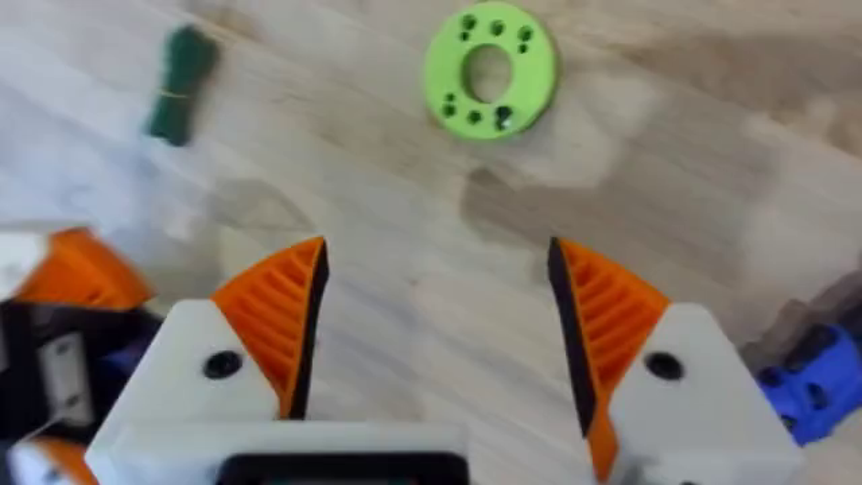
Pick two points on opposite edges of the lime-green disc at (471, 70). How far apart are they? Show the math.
Physical size ~ 8.7 cm
Endpoints: (424, 70), (555, 70)
Size in the image = 555 - 424 = 131 px
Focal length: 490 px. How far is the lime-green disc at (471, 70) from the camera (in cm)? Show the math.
Distance from the camera = focal length * physical size / size in the image = 490 * 8.7 / 131 = 32.5 cm
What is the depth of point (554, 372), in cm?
38.7
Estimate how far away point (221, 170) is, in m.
0.431
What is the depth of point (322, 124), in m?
0.392
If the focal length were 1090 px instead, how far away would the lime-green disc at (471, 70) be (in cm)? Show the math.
Distance from the camera = focal length * physical size / size in the image = 1090 * 8.7 / 131 = 72.4 cm
